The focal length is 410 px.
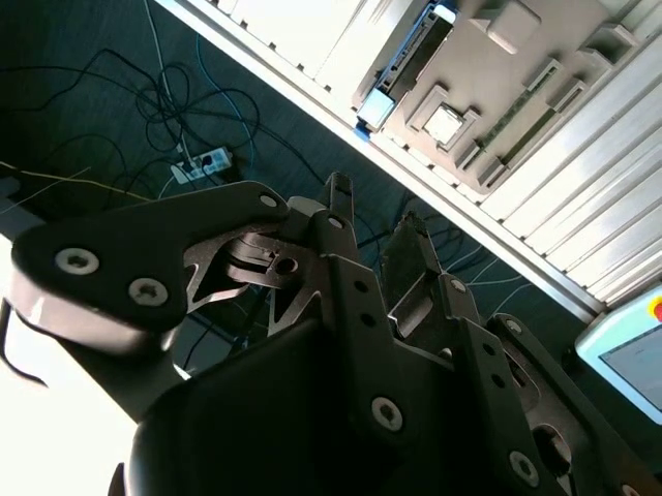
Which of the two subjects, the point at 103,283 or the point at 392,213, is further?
the point at 392,213

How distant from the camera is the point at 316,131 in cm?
136.2

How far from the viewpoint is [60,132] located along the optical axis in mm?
1498

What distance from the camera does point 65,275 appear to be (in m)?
0.066

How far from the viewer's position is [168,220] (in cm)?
8.8

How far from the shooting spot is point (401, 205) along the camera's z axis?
1448mm

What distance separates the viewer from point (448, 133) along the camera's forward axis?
1.552 feet

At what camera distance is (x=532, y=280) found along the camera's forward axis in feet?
1.877

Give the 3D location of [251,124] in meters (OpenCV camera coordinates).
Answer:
(-0.264, -0.412, 1.383)

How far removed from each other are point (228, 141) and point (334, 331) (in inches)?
56.75

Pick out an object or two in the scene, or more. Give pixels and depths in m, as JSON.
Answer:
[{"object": "disk", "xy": [385, 95], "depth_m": 0.331}]

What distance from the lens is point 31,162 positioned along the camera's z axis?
1.582 m

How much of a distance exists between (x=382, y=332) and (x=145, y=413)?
1.80 inches

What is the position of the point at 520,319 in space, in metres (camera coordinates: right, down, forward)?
(0.764, 0.296, 1.631)

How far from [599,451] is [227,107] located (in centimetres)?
143.3

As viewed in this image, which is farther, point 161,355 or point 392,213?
point 392,213

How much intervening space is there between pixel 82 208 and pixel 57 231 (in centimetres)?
186.4

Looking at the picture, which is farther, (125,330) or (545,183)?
(545,183)
